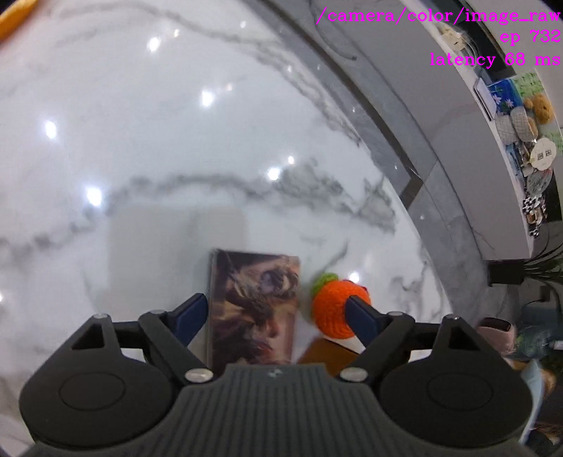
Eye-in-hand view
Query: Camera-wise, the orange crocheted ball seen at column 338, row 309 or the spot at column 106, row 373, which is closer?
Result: spot at column 106, row 373
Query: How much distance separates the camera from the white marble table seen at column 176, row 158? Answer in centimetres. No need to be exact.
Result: 16
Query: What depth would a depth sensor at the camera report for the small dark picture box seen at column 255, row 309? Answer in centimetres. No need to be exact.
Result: 14
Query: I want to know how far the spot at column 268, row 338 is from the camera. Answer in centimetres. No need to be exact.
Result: 15
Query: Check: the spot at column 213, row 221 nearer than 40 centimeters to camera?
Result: yes
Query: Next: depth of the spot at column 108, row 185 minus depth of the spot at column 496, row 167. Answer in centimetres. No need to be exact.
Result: -56
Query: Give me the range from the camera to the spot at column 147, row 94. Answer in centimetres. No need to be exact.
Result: 15
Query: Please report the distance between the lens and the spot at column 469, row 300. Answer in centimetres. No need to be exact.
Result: 89
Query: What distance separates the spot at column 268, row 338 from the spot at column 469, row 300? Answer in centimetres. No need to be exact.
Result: 113
